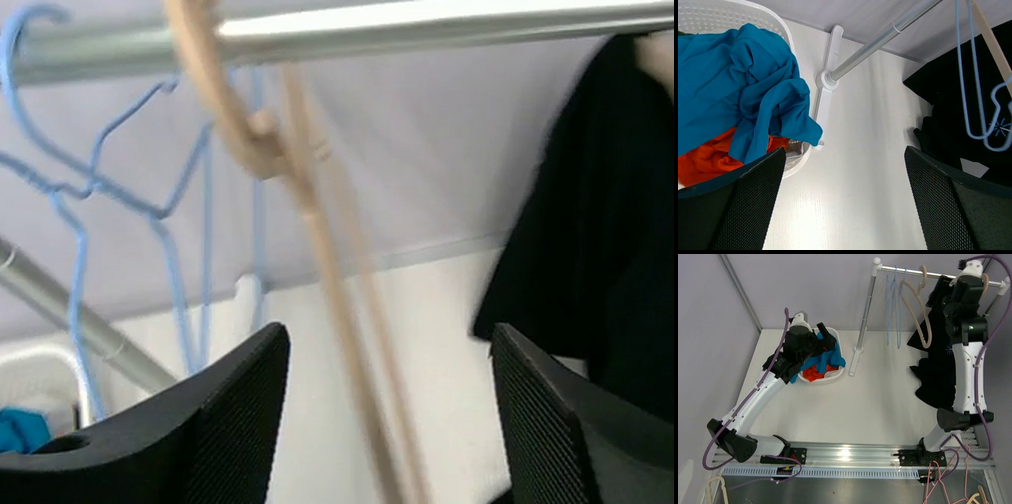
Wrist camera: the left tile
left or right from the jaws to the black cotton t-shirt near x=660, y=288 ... right
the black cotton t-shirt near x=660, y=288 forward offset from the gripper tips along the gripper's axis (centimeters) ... 13.9
